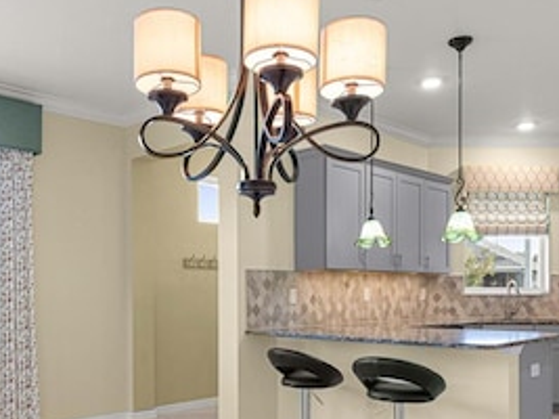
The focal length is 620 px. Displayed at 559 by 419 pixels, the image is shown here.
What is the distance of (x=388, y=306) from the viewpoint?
6429mm

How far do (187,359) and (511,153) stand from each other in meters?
4.19

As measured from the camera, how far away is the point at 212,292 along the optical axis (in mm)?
6790

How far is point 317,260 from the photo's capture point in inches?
205

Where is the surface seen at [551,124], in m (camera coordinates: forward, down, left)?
(6.67, -0.80, -2.70)

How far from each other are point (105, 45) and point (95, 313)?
247 cm

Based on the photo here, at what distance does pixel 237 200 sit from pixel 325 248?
919 millimetres

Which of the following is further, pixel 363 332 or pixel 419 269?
pixel 419 269

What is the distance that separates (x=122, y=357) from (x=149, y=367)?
312 millimetres

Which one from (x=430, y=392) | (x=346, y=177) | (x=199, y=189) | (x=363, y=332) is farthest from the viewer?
(x=199, y=189)

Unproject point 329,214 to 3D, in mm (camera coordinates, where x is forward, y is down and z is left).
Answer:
(5309, 67, -402)

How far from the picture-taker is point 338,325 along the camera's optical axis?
215 inches

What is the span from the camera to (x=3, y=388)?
4.64 m

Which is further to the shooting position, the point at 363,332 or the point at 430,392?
the point at 363,332

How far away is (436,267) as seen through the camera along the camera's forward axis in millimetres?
6486

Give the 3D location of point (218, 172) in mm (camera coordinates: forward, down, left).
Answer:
(5166, -281, 517)

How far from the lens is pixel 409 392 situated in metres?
3.55

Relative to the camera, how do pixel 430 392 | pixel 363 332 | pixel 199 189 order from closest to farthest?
pixel 430 392
pixel 363 332
pixel 199 189

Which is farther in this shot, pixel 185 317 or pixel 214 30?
pixel 185 317

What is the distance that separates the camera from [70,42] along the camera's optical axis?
4178 millimetres

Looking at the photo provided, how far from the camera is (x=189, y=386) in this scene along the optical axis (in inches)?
252

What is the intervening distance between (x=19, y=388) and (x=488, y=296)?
5.04 meters

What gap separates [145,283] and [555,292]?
4.48 metres
